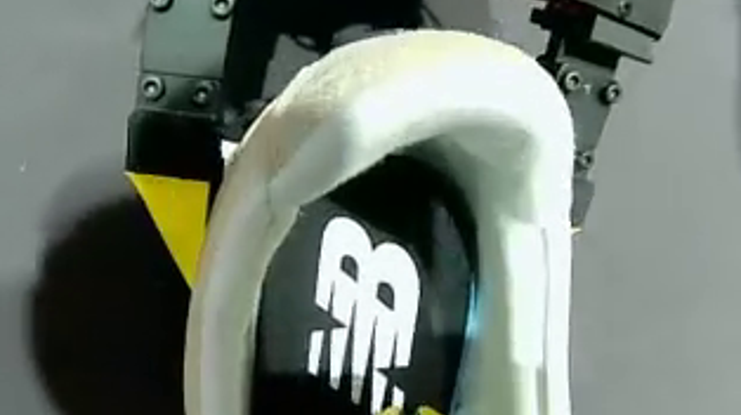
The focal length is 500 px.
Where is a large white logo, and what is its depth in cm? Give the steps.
Pixel: (369, 284)
Edges: (329, 312), (414, 322)
Apparent span = √((414 − 329)² + (322 − 312)²) = 86 px
Physical span ≈ 2.3 cm
Distance = focal length × physical span / apparent span = 500 × 2.3 / 86 = 13.4 cm
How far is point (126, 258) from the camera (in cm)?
14.8
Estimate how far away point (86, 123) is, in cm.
14.2
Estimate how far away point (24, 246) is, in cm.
13.4
